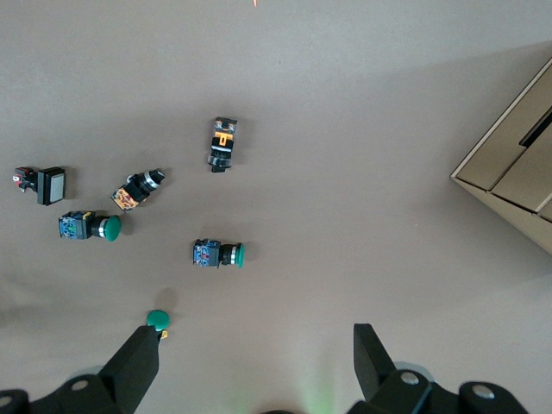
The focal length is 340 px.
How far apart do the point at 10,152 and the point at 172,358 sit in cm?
43.2

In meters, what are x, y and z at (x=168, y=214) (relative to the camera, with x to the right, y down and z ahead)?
(-0.171, 0.009, 0.522)

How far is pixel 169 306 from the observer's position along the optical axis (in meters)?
0.581

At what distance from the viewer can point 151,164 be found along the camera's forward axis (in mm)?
493

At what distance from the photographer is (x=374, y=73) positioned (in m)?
0.468

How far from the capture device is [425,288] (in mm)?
602

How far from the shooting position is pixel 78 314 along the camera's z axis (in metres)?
0.575

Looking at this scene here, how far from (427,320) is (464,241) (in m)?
0.168

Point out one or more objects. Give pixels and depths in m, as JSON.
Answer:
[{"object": "cardboard box", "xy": [517, 180], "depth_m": 0.411}]

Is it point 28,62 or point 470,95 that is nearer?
point 28,62

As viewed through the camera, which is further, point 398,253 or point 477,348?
point 477,348

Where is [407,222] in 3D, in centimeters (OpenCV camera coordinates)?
(21.5, 2.4, 55.3)

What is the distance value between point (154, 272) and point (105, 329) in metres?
0.154

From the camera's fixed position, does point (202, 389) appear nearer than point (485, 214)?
No

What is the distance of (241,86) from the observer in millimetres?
464

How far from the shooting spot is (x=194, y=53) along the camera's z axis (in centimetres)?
44.5

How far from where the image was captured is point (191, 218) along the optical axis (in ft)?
1.729

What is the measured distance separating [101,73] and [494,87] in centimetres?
55.7
